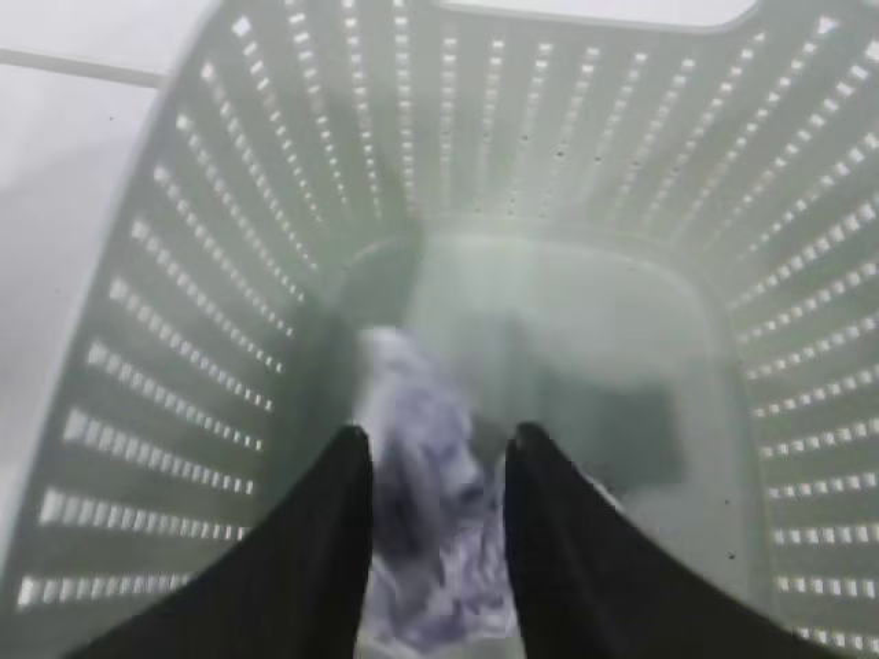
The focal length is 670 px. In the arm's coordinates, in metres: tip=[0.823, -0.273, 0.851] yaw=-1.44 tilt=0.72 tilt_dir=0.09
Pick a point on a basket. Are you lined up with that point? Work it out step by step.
Basket: pixel (611, 218)
Going straight down, the gripper lands at: (434, 445)
Gap right in the picture ≈ 0.056 m
Gap up in the picture ≈ 0.069 m
Picture right, in the arm's axes = (cos(yaw), sin(yaw)) = (cos(-1.44), sin(-1.44)) = (0.130, -0.991)
Picture up, in the arm's axes = (-sin(yaw), cos(yaw)) = (0.991, 0.130)
Move = gap right × picture right + gap up × picture up = 0.056 × (0.130, -0.991) + 0.069 × (0.991, 0.130) = (0.076, -0.047) m
Target = tip + move = (0.823, -0.273) + (0.076, -0.047) = (0.899, -0.320) m
Distance to move = √(0.076² + (-0.047)²) = 0.089 m
Lined up (within 0.02 m)? 0.089 ≥ 0.02, so no
